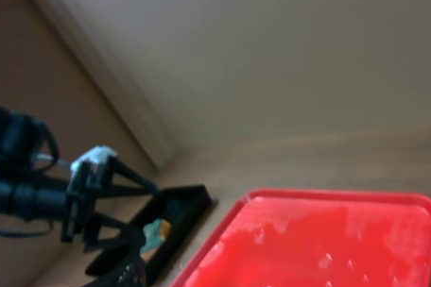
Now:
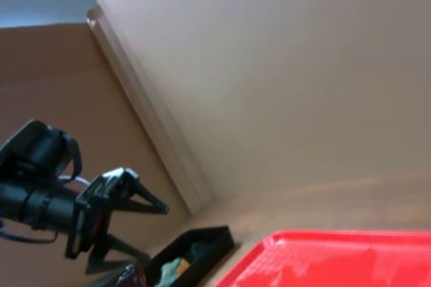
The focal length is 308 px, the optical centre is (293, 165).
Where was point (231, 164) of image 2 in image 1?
[195, 118]
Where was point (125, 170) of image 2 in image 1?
[109, 155]
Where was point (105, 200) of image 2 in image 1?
[99, 190]
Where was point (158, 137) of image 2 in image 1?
[110, 90]
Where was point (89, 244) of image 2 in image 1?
[81, 226]
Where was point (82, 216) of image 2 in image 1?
[76, 206]
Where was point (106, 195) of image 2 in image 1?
[98, 185]
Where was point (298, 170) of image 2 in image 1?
[266, 125]
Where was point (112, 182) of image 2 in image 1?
[100, 170]
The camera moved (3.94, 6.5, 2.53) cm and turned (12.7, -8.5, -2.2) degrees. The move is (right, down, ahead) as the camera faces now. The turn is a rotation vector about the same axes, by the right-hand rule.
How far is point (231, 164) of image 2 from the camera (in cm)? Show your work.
In image 1: (195, 118)
Lens distortion: small
Without the rotation = (195, 118) rotated by (-12.7, 8.5, 2.2) degrees = (245, 184)
Shift in y = 184 - 164 = 20 px
Pixels from centre = 184 - 165 = 19 px
Depth = (focal length * move down - pixels from centre * move ahead) / shift = (308 * 6.5 - 19 * 2.53) / 20 = (2002 - 48.07) / 20 = 1953.93 / 20 = 97.7 cm
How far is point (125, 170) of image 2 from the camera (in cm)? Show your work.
In image 1: (109, 155)
Lens distortion: small
Without the rotation = (109, 155) rotated by (-12.7, 8.5, 2.2) degrees = (164, 216)
Shift in y = 216 - 170 = 46 px
Pixels from centre = 216 - 165 = 51 px
Depth = (focal length * move down - pixels from centre * move ahead) / shift = (308 * 6.5 - 51 * 2.53) / 46 = (2002 - 129.03) / 46 = 1872.97 / 46 = 40.7 cm
